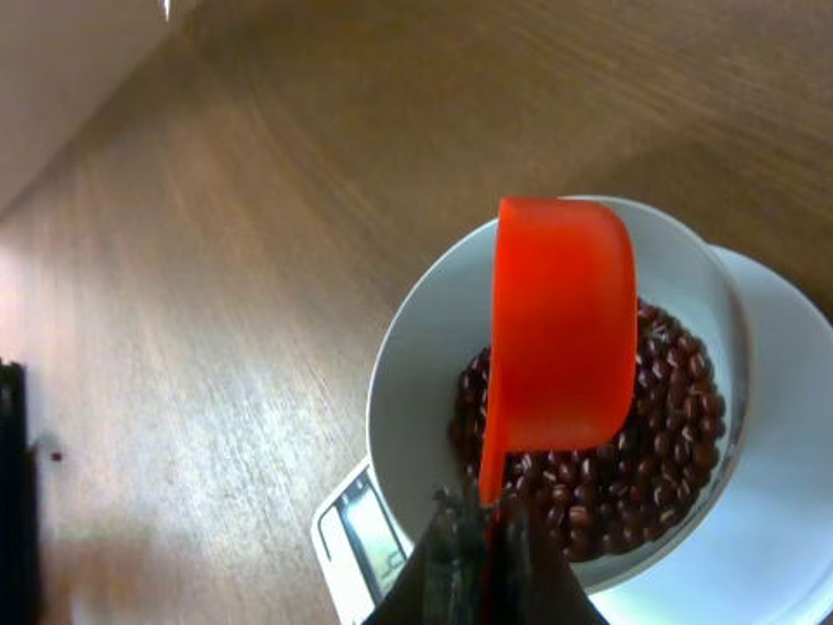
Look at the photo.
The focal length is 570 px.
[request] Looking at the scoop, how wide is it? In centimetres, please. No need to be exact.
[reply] 3
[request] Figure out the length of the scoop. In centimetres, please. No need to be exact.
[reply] 5
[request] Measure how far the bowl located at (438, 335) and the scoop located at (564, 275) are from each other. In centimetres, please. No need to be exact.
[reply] 11
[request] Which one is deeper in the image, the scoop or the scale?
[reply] scale
